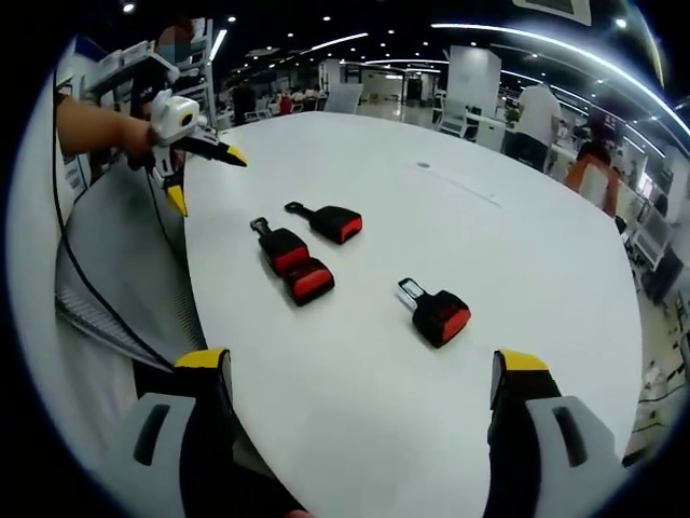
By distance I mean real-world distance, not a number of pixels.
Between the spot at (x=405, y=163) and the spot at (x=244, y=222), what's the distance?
19.6 inches
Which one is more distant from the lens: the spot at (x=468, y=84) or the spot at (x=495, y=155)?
The spot at (x=468, y=84)
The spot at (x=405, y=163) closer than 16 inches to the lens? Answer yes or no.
No
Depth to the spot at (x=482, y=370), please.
7.1 inches
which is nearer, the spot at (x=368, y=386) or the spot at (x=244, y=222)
The spot at (x=368, y=386)
